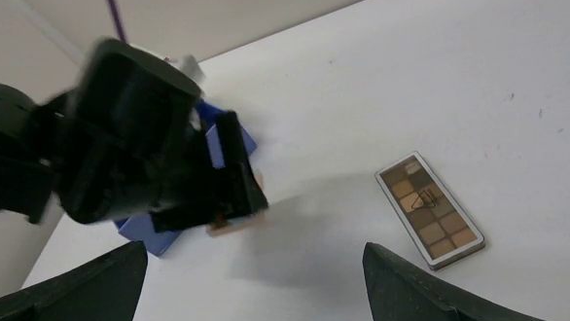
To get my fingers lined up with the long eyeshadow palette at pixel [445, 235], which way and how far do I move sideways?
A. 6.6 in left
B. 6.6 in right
B. 6.6 in right
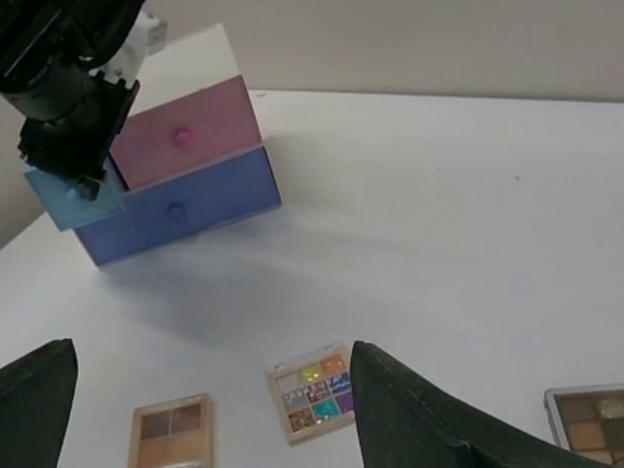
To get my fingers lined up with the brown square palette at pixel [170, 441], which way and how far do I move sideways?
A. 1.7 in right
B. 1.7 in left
B. 1.7 in left
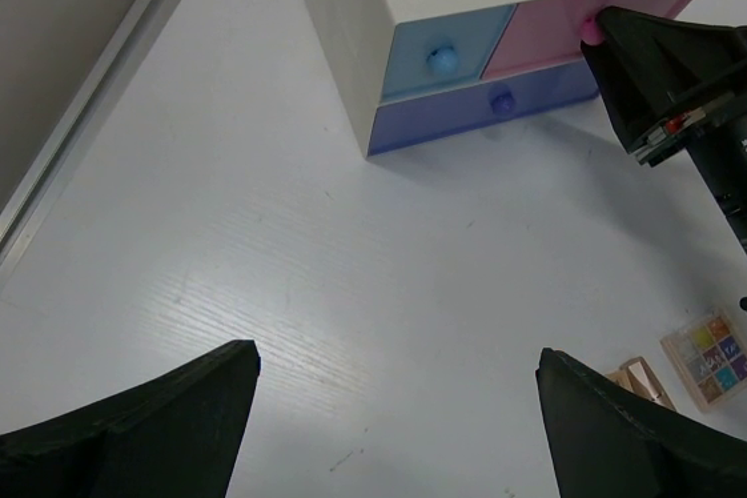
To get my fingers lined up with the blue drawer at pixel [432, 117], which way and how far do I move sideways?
0.6 in right
